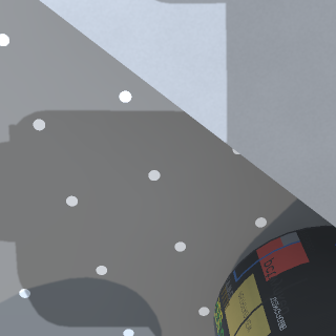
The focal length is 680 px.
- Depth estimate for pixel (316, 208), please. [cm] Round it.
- 17cm.
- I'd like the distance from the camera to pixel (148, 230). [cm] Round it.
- 21cm.
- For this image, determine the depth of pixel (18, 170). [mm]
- 196mm.
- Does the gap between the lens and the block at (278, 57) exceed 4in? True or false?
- True.
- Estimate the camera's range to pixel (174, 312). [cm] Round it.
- 22cm.
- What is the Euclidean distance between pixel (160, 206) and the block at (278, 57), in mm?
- 67mm.
